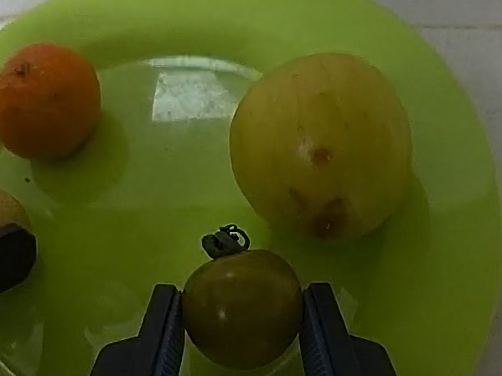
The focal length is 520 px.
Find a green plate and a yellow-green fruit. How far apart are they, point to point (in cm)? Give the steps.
Green plate: pixel (175, 38), depth ≈ 20.1 cm
Yellow-green fruit: pixel (319, 133), depth ≈ 11.7 cm
Offset across the image ≈ 6.1 cm
Depth offset = 20.1 - 11.7 = 8.4 cm
Straight-line distance = sqrt(offset across the image^2 + depth offset^2) = sqrt(6.1^2 + 8.4^2) = 10.4 cm
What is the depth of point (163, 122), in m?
0.184
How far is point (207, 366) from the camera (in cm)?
13.4
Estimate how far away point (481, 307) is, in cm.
11.7
